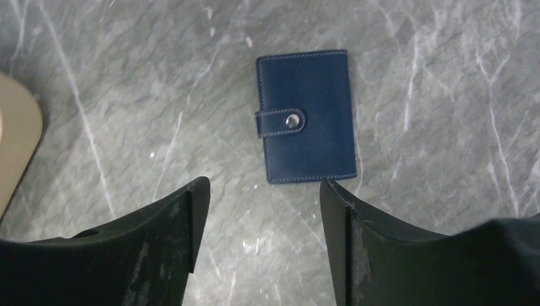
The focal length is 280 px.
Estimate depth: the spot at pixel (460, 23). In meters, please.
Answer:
0.232m
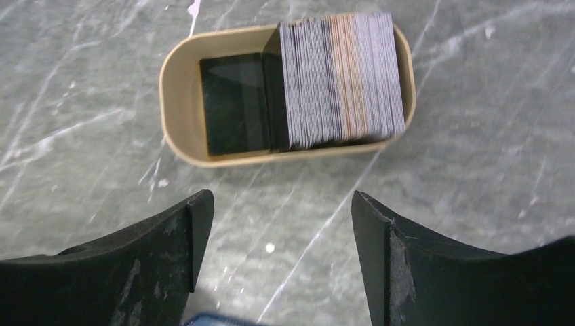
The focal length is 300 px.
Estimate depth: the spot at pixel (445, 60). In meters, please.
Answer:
0.255m
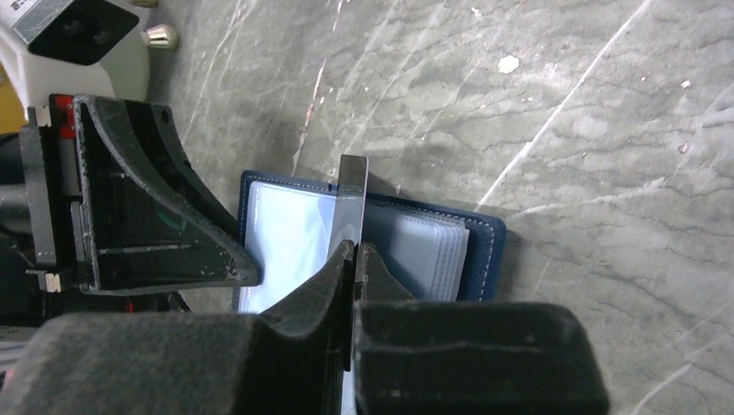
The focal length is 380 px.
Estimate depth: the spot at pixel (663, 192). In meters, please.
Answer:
0.106m
